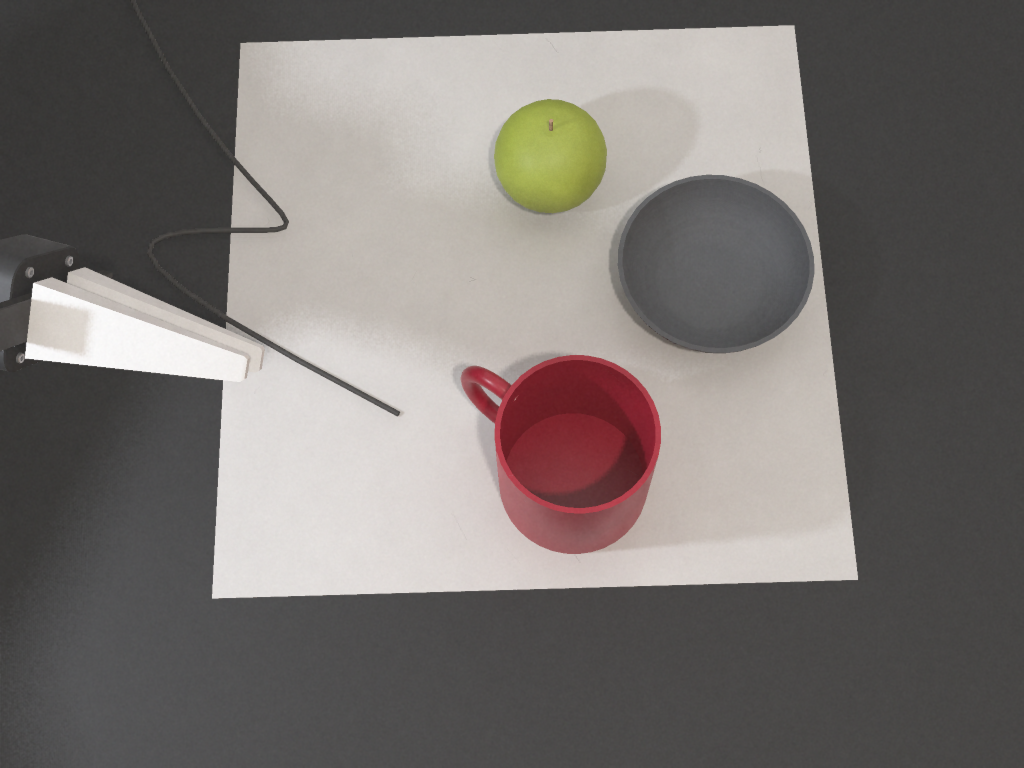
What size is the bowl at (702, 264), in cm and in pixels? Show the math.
Actual size ≈ 12.0 cm
Endpoints: (618, 264), (813, 264)
Apparent size = 813 - 618 = 195 px
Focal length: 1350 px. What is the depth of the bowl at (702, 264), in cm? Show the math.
Distance from the camera = focal length × actual size / apparent size = 1350 × 12.0 / 195 = 83.1 cm
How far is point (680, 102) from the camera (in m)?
0.91
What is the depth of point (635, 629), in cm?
78.9
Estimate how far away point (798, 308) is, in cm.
82.1
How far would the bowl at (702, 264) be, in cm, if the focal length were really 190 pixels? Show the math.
Distance from the camera = focal length × actual size / apparent size = 190 × 12.0 / 195 = 11.7 cm
